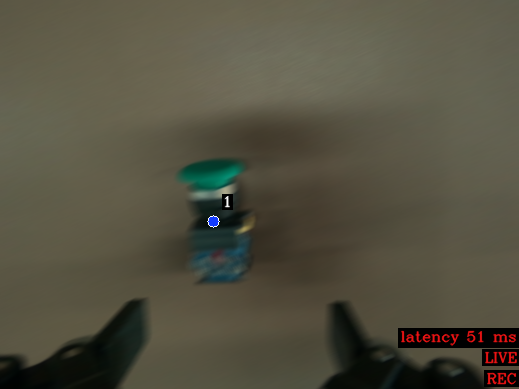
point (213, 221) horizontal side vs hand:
left
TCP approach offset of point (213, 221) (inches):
1.8
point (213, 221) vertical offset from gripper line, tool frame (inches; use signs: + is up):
1.5
